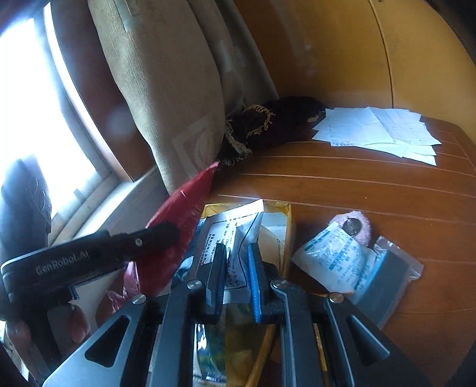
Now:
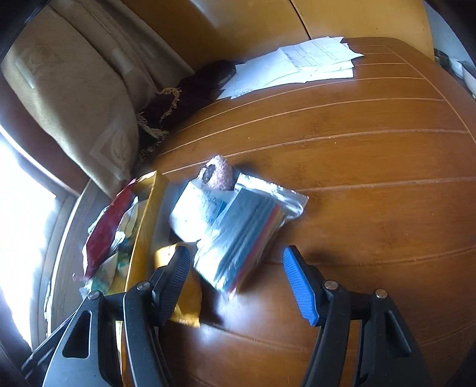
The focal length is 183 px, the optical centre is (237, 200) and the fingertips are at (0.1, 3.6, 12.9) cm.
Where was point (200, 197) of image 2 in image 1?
[355, 249]
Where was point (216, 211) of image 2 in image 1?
[363, 265]
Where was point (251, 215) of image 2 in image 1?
[398, 276]
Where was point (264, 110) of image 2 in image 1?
[371, 173]
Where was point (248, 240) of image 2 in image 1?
[396, 297]
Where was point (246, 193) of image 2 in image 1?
[392, 256]
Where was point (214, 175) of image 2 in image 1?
[363, 231]
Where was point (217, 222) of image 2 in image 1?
[367, 277]
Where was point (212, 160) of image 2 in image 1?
[354, 215]
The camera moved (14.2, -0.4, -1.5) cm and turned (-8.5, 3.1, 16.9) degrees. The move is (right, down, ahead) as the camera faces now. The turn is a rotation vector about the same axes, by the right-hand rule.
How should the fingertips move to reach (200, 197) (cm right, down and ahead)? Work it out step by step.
Same point in image 1: (355, 249)
Lens distortion: too large to triangulate
Depth by eye: about 16.7 cm
Right of the camera = (x - centre x) * depth / focal length = (200 - 237) * 16.7 / 183 = -3.4 cm
Down from the camera = (y - centre y) * depth / focal length = (197 - 200) * 16.7 / 183 = -0.3 cm
Offset = (right, down, depth) - fingertips = (-3.4, -0.3, 16.7) - (0.1, 3.6, 12.9) = (-3.5, -3.9, 3.8) cm
Would the fingertips close on that exact spot? no
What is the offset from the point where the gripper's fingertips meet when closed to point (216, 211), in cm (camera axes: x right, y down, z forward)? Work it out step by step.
Same point in image 1: (363, 265)
Lens distortion: too large to triangulate
Depth by eye: about 16.5 cm
Right of the camera = (x - centre x) * depth / focal length = (216 - 237) * 16.5 / 183 = -1.9 cm
Down from the camera = (y - centre y) * depth / focal length = (211 - 200) * 16.5 / 183 = 1.0 cm
Offset = (right, down, depth) - fingertips = (-1.9, 1.0, 16.5) - (0.1, 3.6, 12.9) = (-2.0, -2.6, 3.6) cm
Would the fingertips close on that exact spot? no
